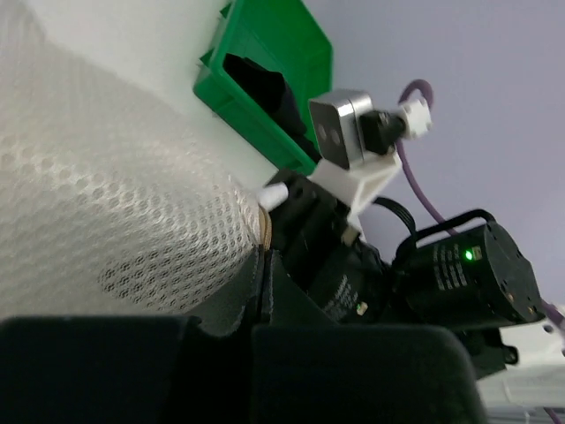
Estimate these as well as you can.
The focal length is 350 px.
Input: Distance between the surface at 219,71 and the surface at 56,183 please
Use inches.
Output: 13 in.
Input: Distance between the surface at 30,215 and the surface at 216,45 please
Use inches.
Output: 15 in.
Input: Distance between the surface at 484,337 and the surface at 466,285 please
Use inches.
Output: 4 in.
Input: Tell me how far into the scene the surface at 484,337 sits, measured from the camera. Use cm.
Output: 25 cm.
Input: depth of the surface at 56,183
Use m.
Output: 0.11 m.
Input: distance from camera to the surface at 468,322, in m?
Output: 0.19 m.
